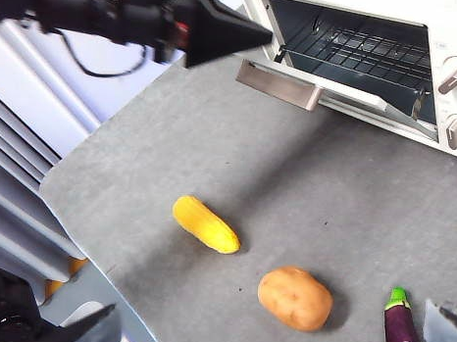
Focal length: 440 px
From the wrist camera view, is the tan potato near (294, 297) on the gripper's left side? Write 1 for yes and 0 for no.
0
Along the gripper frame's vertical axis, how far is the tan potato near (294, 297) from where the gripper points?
down by 164 mm
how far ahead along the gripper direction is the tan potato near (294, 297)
296 mm
